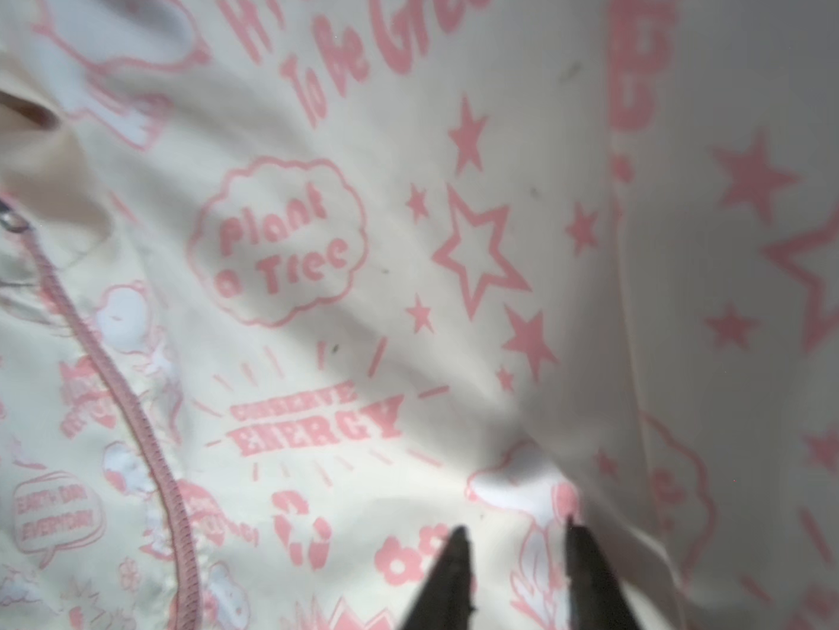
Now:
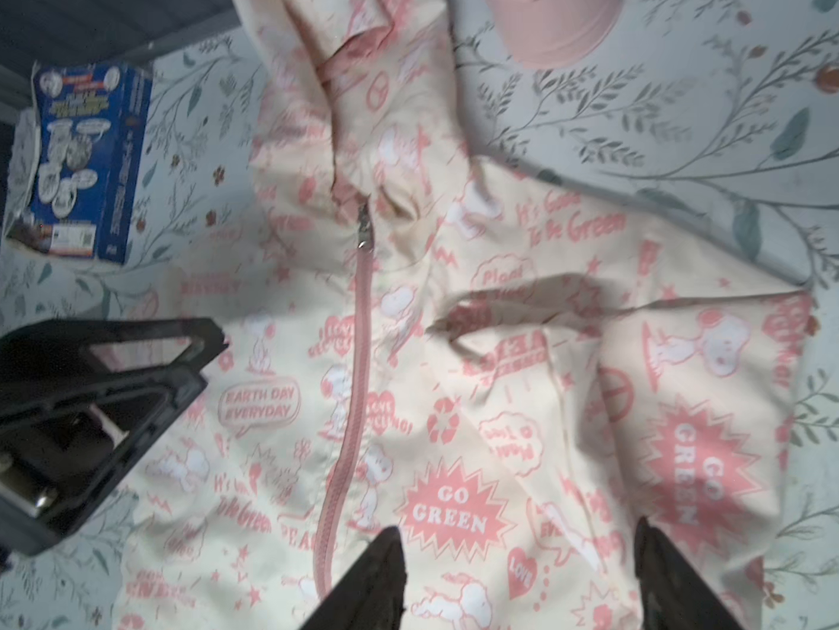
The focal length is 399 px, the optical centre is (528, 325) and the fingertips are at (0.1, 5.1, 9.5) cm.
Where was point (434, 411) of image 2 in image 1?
[277, 510]
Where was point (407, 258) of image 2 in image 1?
[85, 230]
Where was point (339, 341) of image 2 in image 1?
[93, 404]
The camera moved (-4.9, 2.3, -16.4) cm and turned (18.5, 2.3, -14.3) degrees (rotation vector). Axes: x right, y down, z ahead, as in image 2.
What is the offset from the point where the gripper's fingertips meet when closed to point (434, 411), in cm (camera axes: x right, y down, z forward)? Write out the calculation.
Same point in image 1: (277, 510)
Lens distortion: small
Corrected for the turn = (277, 510) rotated by (-18.5, -2.3, 14.3) degrees = (130, 613)
Parallax in x = 130 - 434 = -304 px
Pixels from centre = 130 - 528 = -398 px
Depth = (focal length * move right - pixels from centre * move ahead) / parallax = (399 * (-4.9) - (-398) * (-16.4)) / (-304) = (-1955.1 - 6527.2) / (-304) = -8482.3 / (-304) = 27.9 cm
Right of the camera ~ -6.6 cm
Down from the camera ~ 5.6 cm
Offset = (right, down, depth) - fingertips = (-6.6, 5.6, 27.9) - (0.1, 5.1, 9.5) = (-6.7, 0.5, 18.4) cm
Between the fingers? no
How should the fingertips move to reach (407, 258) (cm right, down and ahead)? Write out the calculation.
Same point in image 1: (85, 230)
Lens distortion: small
Corrected for the turn = (85, 230) rotated by (-18.5, -2.3, 14.3) degrees = (100, 253)
Parallax in x = 100 - 407 = -307 px
Pixels from centre = 100 - 528 = -428 px
Depth = (focal length * move right - pixels from centre * move ahead) / parallax = (399 * (-4.9) - (-428) * (-16.4)) / (-307) = (-1955.1 - 7019.2) / (-307) = -8974.3 / (-307) = 29.2 cm
Right of the camera ~ -8.8 cm
Down from the camera ~ -4.5 cm
Offset = (right, down, depth) - fingertips = (-8.8, -4.5, 29.2) - (0.1, 5.1, 9.5) = (-8.9, -9.6, 19.7) cm
Between the fingers? no
